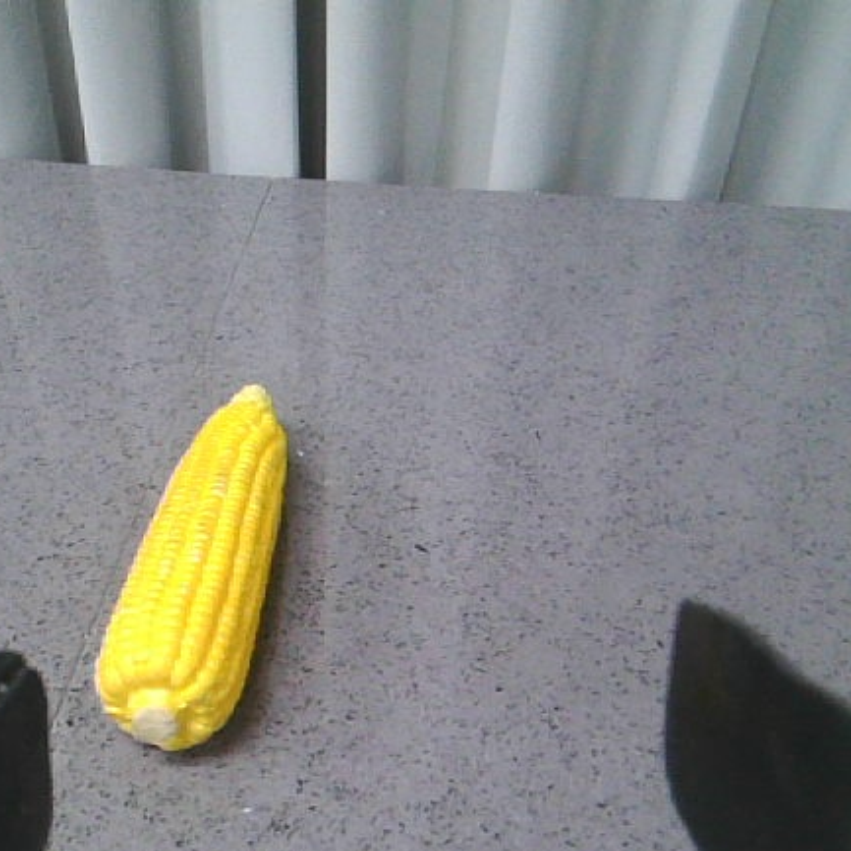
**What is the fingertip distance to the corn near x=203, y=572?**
8.5 in

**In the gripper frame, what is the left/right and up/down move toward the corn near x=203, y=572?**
2.1 in to the left, then 3.3 in down

